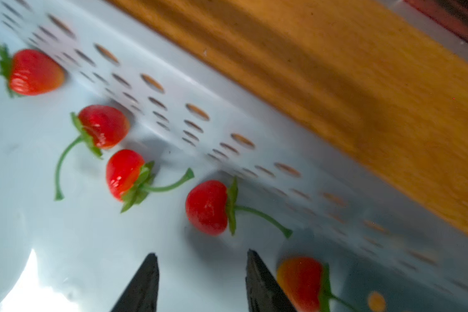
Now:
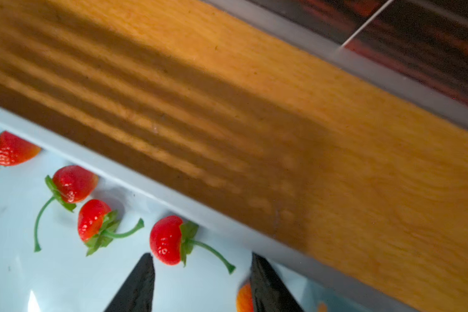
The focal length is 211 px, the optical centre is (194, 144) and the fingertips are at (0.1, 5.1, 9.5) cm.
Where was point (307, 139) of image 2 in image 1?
[363, 94]
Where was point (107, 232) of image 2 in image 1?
[145, 186]
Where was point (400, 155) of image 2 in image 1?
[458, 120]
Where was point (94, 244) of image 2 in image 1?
[129, 198]
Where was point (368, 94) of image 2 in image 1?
[431, 51]
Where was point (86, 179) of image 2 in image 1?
[118, 123]
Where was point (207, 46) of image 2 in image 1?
out of view
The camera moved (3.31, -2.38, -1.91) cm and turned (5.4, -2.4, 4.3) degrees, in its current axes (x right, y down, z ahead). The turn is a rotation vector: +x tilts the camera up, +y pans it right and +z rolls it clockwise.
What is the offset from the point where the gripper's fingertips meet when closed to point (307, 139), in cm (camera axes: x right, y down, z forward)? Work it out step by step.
Match in image 1: (363, 94)
Lens distortion: small
Corrected for the turn = (363, 94) rotated by (-5.4, 2.4, -4.3) degrees = (371, 100)
Shift in x = 371 − 307 = 64 px
Pixels from centre = 371 − 194 = 177 px
Depth = (focal length × move right − pixels from centre × move ahead) ÷ shift = (211 × 3.31 − 177 × (-1.91)) ÷ 64 = (698.41 − (-338.07)) ÷ 64 = 1036.48 ÷ 64 = 16.2 cm
Right of the camera = (x − centre x) × depth ÷ focal length = (307 − 194) × 16.2 ÷ 211 = 8.7 cm
Down from the camera = (y − centre y) × depth ÷ focal length = (139 − 144) × 16.2 ÷ 211 = -0.4 cm
Offset = (right, down, depth) − fingertips = (8.7, -0.4, 16.2) − (0.1, 5.1, 9.5) = (8.6, -5.5, 6.7) cm
Is that point where the fingertips would close? no
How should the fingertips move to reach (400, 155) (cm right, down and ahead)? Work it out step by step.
Match in image 1: (458, 120)
Lens distortion: small
Corrected for the turn = (458, 120) rotated by (-5.4, 2.4, -4.3) degrees = (477, 118)
Shift in x = 477 − 400 = 77 px
Pixels from centre = 477 − 194 = 283 px
Depth = (focal length × move right − pixels from centre × move ahead) ÷ shift = (211 × 3.31 − 283 × (-1.91)) ÷ 77 = (698.41 − (-540.53)) ÷ 77 = 1238.94 ÷ 77 = 16.1 cm
Right of the camera = (x − centre x) × depth ÷ focal length = (400 − 194) × 16.1 ÷ 211 = 15.7 cm
Down from the camera = (y − centre y) × depth ÷ focal length = (155 − 144) × 16.1 ÷ 211 = 0.8 cm
Offset = (right, down, depth) − fingertips = (15.7, 0.8, 16.1) − (0.1, 5.1, 9.5) = (15.6, -4.3, 6.6) cm
Is that point where the fingertips would close? no
